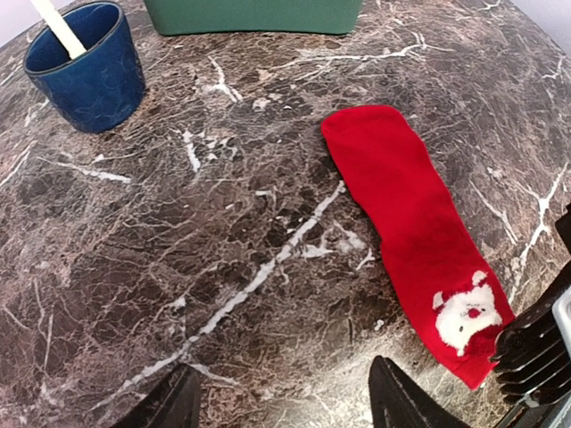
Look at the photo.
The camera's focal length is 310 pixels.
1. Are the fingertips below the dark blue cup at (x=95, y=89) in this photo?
Yes.
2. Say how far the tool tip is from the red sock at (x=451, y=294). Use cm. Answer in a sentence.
The red sock at (x=451, y=294) sits 14.2 centimetres from the gripper's fingertips.
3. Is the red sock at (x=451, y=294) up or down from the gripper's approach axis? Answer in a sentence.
For pointing at the red sock at (x=451, y=294), the required vertical shift in the gripper frame is down.
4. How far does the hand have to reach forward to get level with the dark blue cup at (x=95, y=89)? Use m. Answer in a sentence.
Looking down the gripper's axis, the fingertips are behind the dark blue cup at (x=95, y=89) by 0.145 metres.
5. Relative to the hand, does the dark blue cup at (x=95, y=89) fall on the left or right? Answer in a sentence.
The lateral correction needed for the dark blue cup at (x=95, y=89) is to the left.
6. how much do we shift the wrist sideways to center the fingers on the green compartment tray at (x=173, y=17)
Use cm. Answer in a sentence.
The arm's lateral step to align the jaws with the green compartment tray at (x=173, y=17) is 10.6 centimetres to the left.
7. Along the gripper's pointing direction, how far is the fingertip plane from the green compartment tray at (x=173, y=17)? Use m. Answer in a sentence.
The approach-axis offset between the TCP and the green compartment tray at (x=173, y=17) is 0.245 metres.
